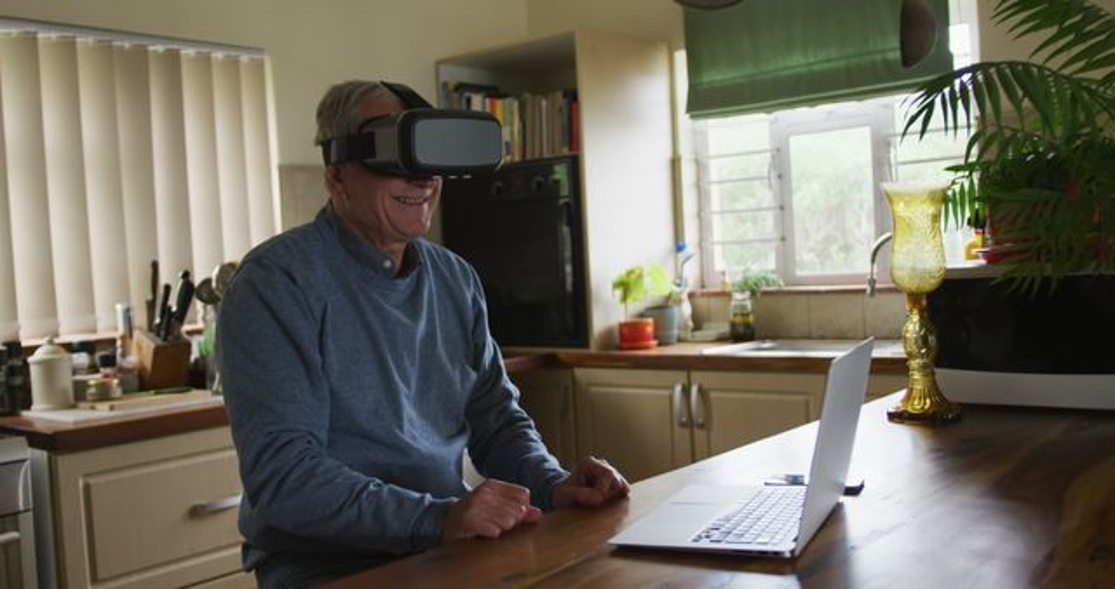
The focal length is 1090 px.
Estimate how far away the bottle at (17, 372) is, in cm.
297.3
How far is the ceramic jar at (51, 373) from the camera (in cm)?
299.6
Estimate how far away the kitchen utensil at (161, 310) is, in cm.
333.0
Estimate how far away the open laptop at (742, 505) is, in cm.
132.3
